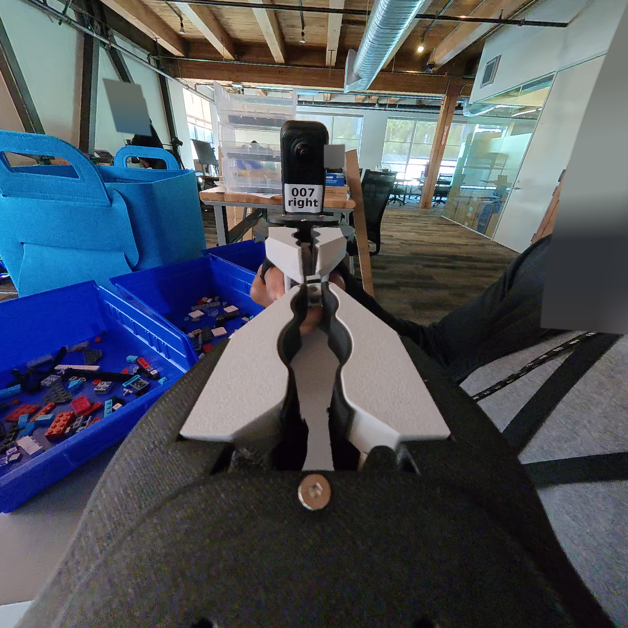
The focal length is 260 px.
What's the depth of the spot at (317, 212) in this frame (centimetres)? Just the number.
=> 28.9
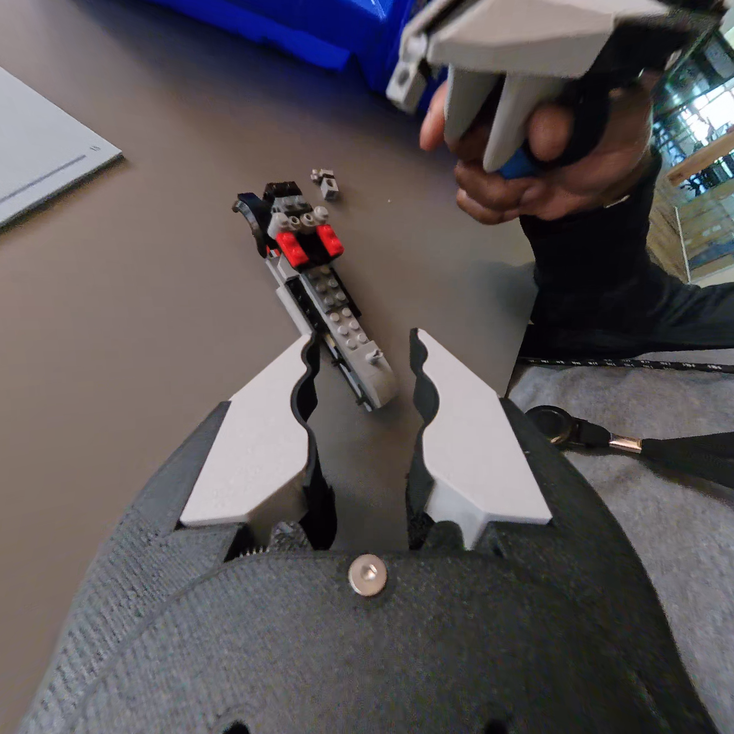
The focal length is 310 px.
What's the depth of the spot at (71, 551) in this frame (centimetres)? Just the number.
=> 10.0
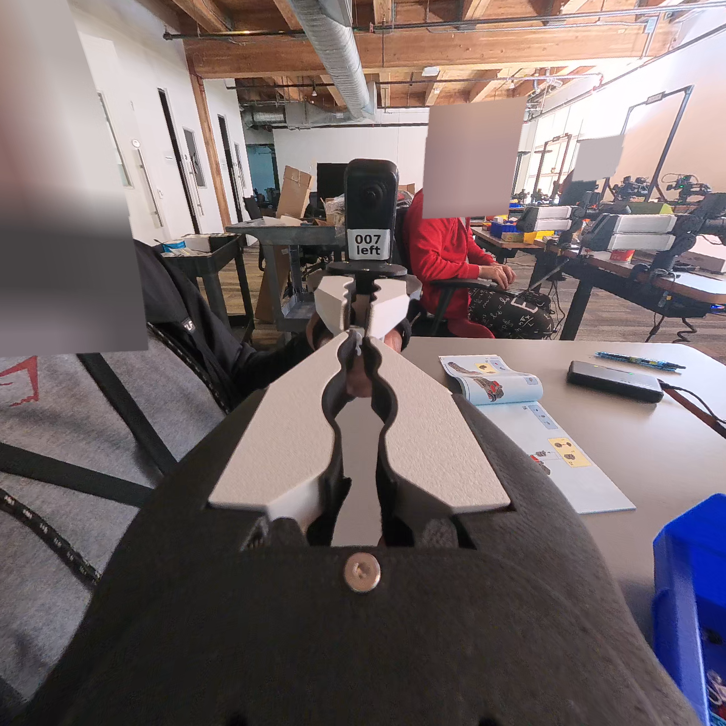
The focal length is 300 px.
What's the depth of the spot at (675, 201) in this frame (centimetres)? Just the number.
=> 323.7
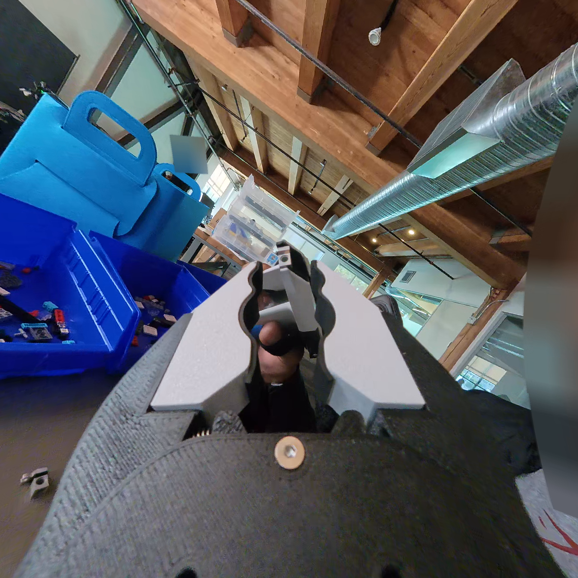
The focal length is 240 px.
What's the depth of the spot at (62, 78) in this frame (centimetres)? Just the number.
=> 327.0
